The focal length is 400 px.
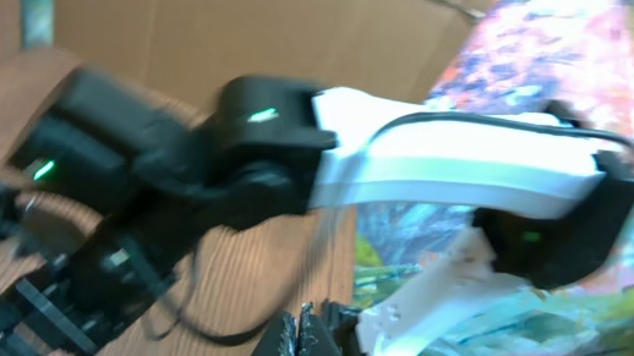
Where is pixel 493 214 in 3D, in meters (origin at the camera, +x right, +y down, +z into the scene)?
(0.142, 0.030, 0.325)

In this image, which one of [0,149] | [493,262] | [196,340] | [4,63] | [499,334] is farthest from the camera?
[499,334]

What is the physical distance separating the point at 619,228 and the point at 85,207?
1.112ft

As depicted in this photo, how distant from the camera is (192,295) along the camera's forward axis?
0.59 meters

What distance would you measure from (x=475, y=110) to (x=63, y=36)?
940mm

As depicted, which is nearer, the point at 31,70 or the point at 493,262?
the point at 493,262

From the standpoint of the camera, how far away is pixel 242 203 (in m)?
0.21

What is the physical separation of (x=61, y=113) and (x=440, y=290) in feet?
1.08

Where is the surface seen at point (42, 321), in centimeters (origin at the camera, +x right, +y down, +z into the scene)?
(-16.1, 8.4, 22.2)

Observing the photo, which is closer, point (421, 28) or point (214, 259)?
point (214, 259)

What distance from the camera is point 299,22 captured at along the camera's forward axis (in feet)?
2.65

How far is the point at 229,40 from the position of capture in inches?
33.16

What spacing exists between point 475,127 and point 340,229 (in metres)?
0.61

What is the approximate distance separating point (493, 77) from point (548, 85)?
11.5cm

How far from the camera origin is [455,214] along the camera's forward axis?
1.07 metres

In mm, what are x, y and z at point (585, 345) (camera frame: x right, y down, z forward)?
(872, 545, 1299)

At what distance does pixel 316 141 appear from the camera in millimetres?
213

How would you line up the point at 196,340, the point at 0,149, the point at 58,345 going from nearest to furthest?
the point at 58,345 < the point at 196,340 < the point at 0,149

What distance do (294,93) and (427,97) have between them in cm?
69.3

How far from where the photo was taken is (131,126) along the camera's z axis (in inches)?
8.33

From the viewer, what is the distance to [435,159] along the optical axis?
0.802ft

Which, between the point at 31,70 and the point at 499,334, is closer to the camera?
the point at 31,70

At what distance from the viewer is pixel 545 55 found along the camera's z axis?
817 millimetres
